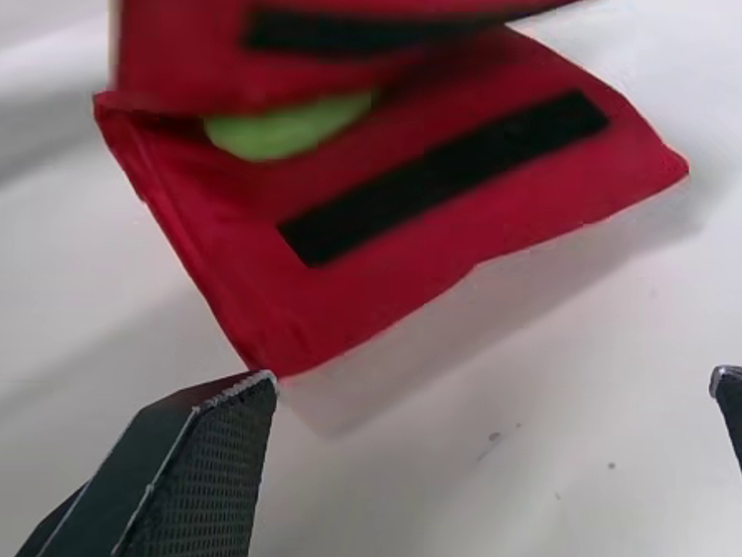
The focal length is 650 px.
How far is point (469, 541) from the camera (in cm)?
18.5
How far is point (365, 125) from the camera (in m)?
0.239
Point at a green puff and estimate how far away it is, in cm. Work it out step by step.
Pixel: (289, 131)
Edges: (212, 143), (359, 118)
Apparent size = sqrt((359 - 212)**2 + (143 - 118)**2) = 149 px
Actual size ~ 5.4 cm
Depth = focal length * actual size / apparent size = 650 * 5.4 / 149 = 23.6 cm
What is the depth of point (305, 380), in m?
0.219
